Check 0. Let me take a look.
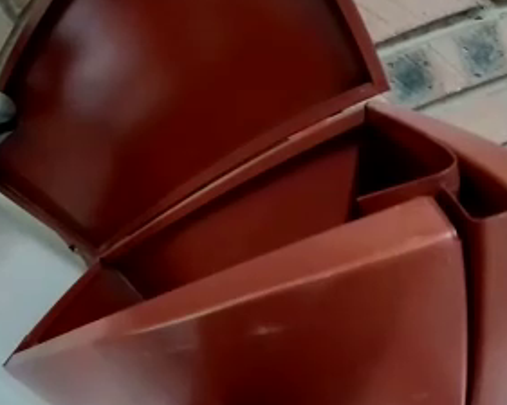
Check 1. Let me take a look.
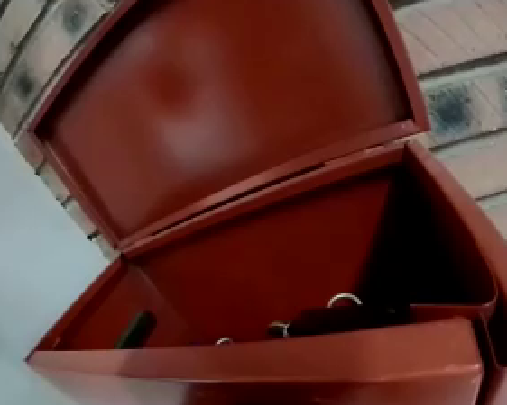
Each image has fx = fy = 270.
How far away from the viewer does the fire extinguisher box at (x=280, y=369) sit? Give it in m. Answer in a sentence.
Measured from the camera, the fire extinguisher box at (x=280, y=369) is 0.066m away.
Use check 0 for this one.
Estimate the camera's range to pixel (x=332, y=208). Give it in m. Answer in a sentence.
The distance from the camera to pixel (x=332, y=208) is 0.234m.
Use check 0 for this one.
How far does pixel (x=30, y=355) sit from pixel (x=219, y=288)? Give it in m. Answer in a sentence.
Pixel (x=219, y=288) and pixel (x=30, y=355) are 0.172m apart.
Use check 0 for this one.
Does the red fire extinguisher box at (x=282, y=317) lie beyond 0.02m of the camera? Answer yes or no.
yes
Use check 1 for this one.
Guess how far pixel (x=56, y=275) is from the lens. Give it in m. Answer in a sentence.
The picture puts pixel (x=56, y=275) at a depth of 0.310m.
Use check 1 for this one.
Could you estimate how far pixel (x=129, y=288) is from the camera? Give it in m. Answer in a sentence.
The picture puts pixel (x=129, y=288) at a depth of 0.306m.
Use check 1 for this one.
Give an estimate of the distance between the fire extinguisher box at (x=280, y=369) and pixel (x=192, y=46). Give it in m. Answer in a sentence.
The real-world distance between the fire extinguisher box at (x=280, y=369) and pixel (x=192, y=46) is approximately 0.235m.
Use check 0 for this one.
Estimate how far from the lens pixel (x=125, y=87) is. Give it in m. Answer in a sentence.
The distance from the camera to pixel (x=125, y=87) is 0.237m.
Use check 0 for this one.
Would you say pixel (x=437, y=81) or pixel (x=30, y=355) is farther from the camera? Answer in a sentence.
Of pixel (x=437, y=81) and pixel (x=30, y=355), the one with the larger depth is pixel (x=437, y=81).
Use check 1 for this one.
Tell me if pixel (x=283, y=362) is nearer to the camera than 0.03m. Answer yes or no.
no
